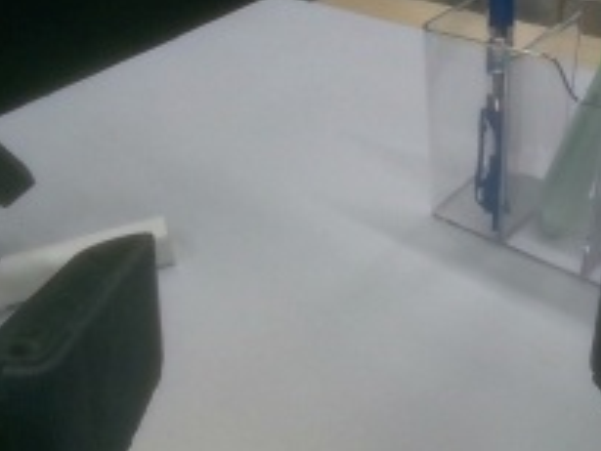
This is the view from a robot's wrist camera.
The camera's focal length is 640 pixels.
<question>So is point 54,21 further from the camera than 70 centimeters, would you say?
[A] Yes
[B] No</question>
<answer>[A]</answer>
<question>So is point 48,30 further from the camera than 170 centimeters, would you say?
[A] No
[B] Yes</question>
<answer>[A]</answer>
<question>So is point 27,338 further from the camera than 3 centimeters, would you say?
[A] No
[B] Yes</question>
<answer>[B]</answer>
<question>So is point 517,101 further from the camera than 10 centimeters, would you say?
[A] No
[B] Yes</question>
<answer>[B]</answer>
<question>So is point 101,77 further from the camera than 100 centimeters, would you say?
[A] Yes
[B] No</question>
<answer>[B]</answer>
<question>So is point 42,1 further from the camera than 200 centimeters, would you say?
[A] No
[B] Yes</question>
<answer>[A]</answer>
